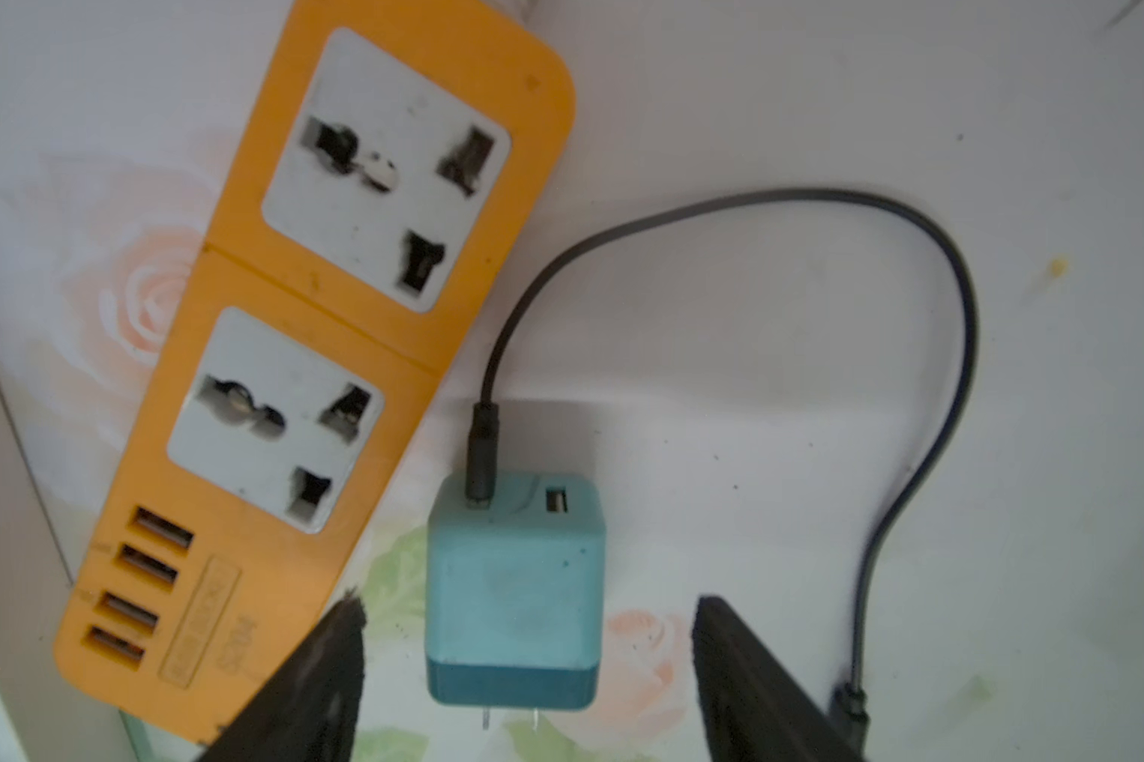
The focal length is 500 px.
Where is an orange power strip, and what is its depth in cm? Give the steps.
Pixel: (320, 298)
Edge pixels: (182, 296), (431, 400)
Span in pixels = √((431 - 182)² + (400 - 296)²) = 270 px
Actual span ≈ 5.0 cm
Distance from the camera = focal length × actual span / span in pixels = 500 × 5.0 / 270 = 9.3 cm
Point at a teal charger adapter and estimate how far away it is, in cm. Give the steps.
Pixel: (515, 594)
Edge pixels: (426, 587), (602, 593)
Span in pixels = √((602 - 426)² + (593 - 587)²) = 176 px
Actual span ≈ 3.9 cm
Distance from the camera = focal length × actual span / span in pixels = 500 × 3.9 / 176 = 11.1 cm
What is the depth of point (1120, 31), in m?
0.11
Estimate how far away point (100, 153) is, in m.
0.12
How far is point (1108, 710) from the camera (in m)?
0.15
